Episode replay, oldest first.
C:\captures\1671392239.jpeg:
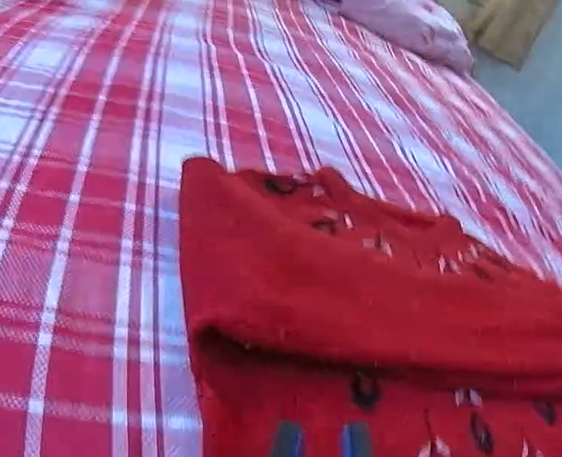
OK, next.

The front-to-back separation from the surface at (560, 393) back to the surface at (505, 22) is 137.4 centimeters.
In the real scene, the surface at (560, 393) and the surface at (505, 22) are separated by 185.9 centimeters, point to point.
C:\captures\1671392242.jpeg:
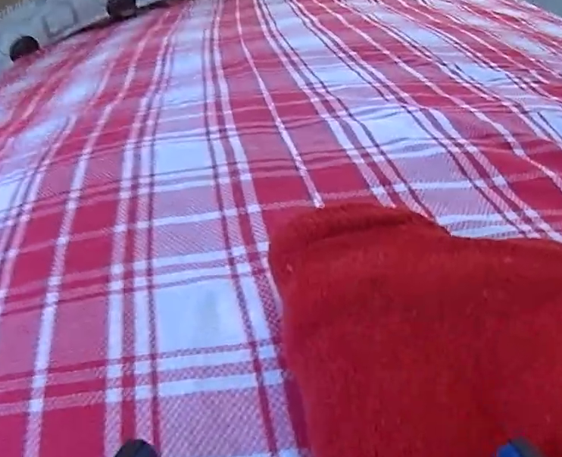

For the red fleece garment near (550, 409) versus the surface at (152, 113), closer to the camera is the red fleece garment near (550, 409).
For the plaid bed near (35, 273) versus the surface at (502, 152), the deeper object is the surface at (502, 152).
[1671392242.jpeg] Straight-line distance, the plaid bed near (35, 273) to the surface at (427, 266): 22.5 centimeters.
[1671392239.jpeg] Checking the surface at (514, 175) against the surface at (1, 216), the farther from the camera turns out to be the surface at (514, 175).
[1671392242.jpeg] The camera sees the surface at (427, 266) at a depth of 15.9 centimeters.
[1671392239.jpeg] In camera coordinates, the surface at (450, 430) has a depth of 25.5 centimeters.
